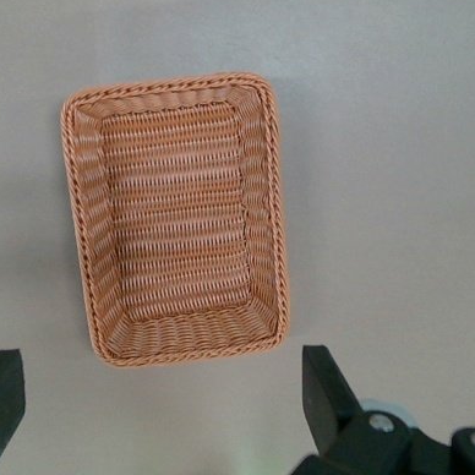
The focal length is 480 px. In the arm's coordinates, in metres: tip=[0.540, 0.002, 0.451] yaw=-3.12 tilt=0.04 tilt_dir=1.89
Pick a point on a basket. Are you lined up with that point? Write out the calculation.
Basket: pixel (172, 159)
Going straight down, the gripper lands at: (179, 177)
Error right in the image ~ -0.009 m
Error up in the image ~ 0.023 m
Image right, in the arm's axes = (cos(yaw), sin(yaw)) = (cos(-3.12), sin(-3.12)) = (-1.000, -0.022)
Image up, in the arm's axes = (-sin(yaw), cos(yaw)) = (0.022, -1.000)
Move = error right * image right + error up * image up = -0.009 * (-1.000, -0.022) + 0.023 * (0.022, -1.000) = (0.010, -0.023) m
New position = tip + move = (0.540, 0.002) + (0.010, -0.023) = (0.550, -0.021) m
Distance to move = sqrt(0.010**2 + (-0.023)**2) = 0.025 m
Lined up (within 0.02 m)? 0.025 >= 0.02, so no
